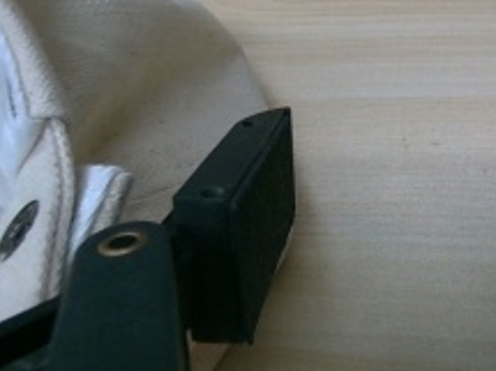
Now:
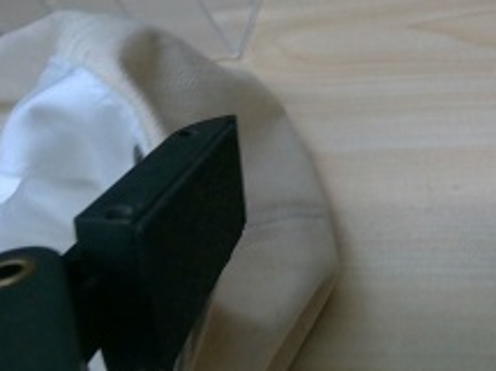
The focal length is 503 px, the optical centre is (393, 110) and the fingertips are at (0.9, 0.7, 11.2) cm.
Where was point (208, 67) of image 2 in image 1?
out of view
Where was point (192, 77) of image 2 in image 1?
out of view
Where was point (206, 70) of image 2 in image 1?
out of view
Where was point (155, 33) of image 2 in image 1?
out of view
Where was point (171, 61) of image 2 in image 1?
out of view
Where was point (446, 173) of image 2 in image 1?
[425, 127]
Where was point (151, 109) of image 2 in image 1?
[22, 24]
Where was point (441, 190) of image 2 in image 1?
[419, 146]
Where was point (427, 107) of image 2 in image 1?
[408, 51]
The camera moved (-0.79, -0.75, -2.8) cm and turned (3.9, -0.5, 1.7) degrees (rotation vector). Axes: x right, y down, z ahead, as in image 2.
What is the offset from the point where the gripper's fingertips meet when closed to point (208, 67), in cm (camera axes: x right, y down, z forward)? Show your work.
In image 1: out of view, so can't triangulate
Depth by eye ≈ 14.8 cm
Right of the camera = (x - centre x) · depth / focal length = (208 - 393) · 14.8 / 503 = -5.4 cm
Down from the camera = (y - centre y) · depth / focal length = (67 - 110) · 14.8 / 503 = -1.3 cm
From the fingertips = (right, down, depth) - fingertips = (-5.4, -1.3, 14.8) - (0.9, 0.7, 11.2) = (-6.3, -2.0, 3.6) cm
Between the fingers? no
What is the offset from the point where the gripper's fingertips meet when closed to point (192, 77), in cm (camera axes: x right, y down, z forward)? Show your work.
In image 1: out of view, so can't triangulate
Depth by eye ≈ 14.1 cm
Right of the camera = (x - centre x) · depth / focal length = (192 - 393) · 14.1 / 503 = -5.6 cm
Down from the camera = (y - centre y) · depth / focal length = (77 - 110) · 14.1 / 503 = -0.9 cm
From the fingertips = (right, down, depth) - fingertips = (-5.6, -0.9, 14.1) - (0.9, 0.7, 11.2) = (-6.5, -1.6, 2.9) cm
Between the fingers? no
